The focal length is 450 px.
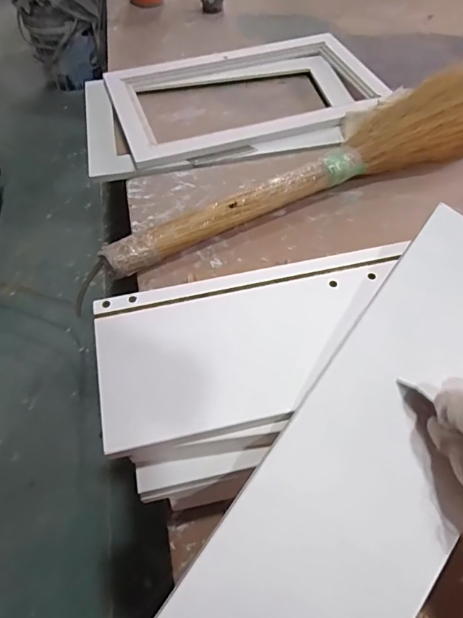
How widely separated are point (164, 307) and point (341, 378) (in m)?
0.143

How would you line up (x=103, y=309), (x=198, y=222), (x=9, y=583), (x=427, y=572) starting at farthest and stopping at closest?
1. (x=9, y=583)
2. (x=198, y=222)
3. (x=103, y=309)
4. (x=427, y=572)

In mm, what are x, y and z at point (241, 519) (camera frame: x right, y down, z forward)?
(6, 127, 274)

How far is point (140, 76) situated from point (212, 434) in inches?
26.68

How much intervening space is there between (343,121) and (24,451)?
1.129 m

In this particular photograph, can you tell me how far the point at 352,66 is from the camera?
770mm

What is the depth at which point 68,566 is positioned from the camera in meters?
1.108

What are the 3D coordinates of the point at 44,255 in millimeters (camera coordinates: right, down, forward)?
(-666, -192, 1614)

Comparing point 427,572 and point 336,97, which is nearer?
point 427,572

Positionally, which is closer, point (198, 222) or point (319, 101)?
point (198, 222)

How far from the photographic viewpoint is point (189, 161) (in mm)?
646

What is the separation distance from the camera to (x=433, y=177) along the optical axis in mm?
623

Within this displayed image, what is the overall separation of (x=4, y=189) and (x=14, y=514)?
1.168 m

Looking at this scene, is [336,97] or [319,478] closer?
[319,478]

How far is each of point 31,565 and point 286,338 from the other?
1114 mm

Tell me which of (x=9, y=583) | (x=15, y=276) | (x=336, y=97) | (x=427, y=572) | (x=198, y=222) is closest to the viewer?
(x=427, y=572)

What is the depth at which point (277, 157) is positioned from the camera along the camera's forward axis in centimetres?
66.2

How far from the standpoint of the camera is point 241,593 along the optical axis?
0.267 metres

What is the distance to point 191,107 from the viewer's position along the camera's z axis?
741mm

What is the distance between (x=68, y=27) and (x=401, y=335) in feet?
6.954

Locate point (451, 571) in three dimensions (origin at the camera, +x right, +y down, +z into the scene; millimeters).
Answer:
(175, 208, 360)

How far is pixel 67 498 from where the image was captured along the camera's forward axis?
3.906 ft

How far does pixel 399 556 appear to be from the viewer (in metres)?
0.272
